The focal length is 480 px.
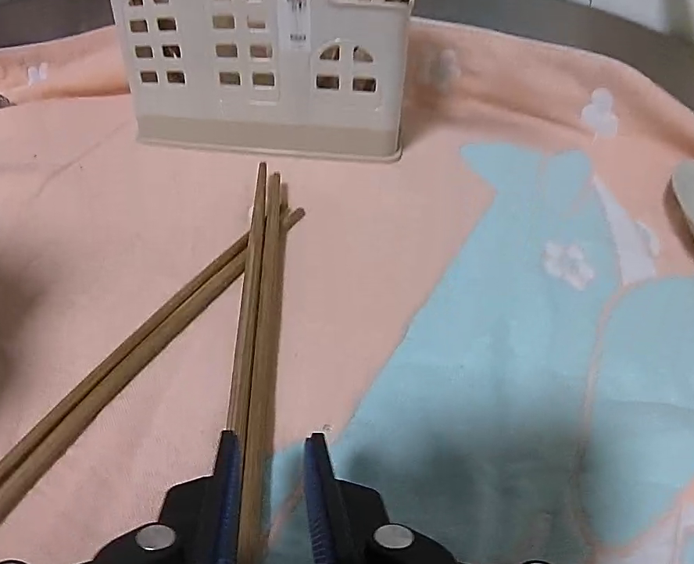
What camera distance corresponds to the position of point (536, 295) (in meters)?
0.230

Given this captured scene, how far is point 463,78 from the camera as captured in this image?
36.9 cm

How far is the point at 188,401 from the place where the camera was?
17.2 centimetres

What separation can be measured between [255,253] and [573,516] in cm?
18.1

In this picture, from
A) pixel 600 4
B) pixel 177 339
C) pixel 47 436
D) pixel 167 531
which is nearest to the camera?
pixel 167 531

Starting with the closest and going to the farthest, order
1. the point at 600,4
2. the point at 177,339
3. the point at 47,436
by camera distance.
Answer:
the point at 47,436, the point at 177,339, the point at 600,4

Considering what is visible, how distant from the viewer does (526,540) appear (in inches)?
5.52

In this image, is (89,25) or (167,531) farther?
(89,25)

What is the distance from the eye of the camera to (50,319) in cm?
19.6

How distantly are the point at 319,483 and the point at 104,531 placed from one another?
88 millimetres

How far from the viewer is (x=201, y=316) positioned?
203 mm

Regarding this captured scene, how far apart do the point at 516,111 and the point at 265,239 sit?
26.4cm

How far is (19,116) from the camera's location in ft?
1.191

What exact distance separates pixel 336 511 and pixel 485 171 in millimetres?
274

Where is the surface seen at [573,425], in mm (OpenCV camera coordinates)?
(94, 55, 175)

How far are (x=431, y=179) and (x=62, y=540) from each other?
27.7 centimetres

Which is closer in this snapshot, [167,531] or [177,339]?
[167,531]

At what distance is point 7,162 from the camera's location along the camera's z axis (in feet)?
1.000

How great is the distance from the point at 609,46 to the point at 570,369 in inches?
11.71

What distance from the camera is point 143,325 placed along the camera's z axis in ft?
0.635

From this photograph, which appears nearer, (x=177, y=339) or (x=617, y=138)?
(x=177, y=339)

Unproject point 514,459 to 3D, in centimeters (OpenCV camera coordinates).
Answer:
(6.4, 6.4, 16.3)

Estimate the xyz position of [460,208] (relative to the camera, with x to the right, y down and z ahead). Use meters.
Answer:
(0.068, -0.044, 0.279)
